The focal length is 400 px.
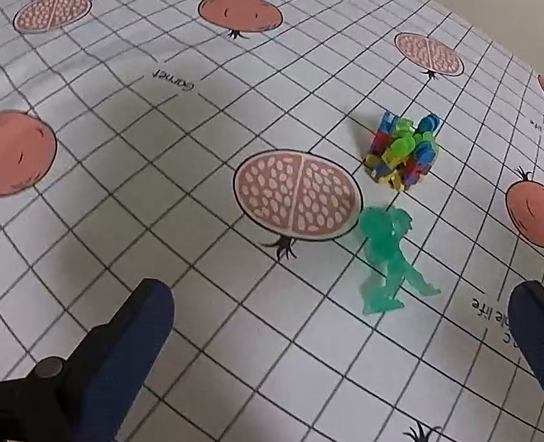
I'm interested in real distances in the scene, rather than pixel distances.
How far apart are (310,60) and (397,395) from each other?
24.9 centimetres

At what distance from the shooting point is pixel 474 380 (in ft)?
0.630

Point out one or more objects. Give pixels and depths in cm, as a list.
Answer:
- pomegranate-print tablecloth [95,88]: 24.2 cm

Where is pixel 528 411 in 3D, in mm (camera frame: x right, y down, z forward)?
(146, 122, 184)

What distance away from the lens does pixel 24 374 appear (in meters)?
0.153

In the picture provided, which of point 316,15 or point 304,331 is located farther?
point 316,15

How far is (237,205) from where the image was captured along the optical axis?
222 mm

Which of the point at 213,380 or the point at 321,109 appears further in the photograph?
the point at 321,109

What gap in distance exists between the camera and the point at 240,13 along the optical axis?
31.5cm

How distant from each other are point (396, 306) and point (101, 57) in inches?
10.22

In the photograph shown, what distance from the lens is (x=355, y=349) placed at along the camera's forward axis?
0.193 meters

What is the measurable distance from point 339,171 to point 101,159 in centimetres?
14.7

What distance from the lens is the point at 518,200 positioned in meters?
0.269

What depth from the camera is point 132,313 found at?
0.305 feet

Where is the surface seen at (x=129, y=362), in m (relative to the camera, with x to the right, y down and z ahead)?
(-0.035, 0.034, 0.087)

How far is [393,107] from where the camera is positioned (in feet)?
0.957

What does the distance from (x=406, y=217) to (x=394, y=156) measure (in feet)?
0.126

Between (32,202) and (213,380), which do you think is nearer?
(213,380)
